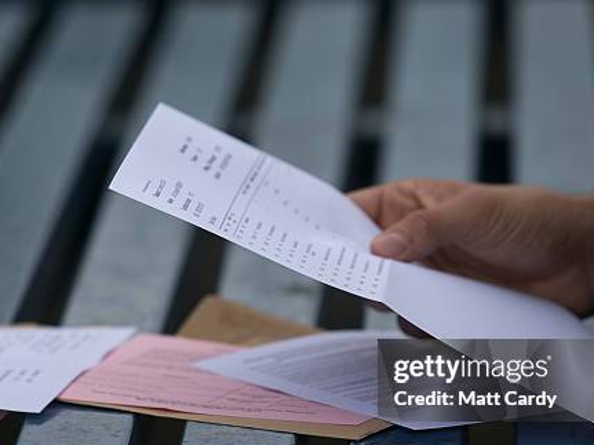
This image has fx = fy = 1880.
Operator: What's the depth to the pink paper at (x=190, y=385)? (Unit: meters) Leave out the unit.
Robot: 0.933
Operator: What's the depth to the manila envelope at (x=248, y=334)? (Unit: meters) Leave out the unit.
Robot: 1.003
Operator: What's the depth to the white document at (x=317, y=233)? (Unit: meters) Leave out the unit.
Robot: 0.925
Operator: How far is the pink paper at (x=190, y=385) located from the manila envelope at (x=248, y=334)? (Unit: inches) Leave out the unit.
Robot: 3.1
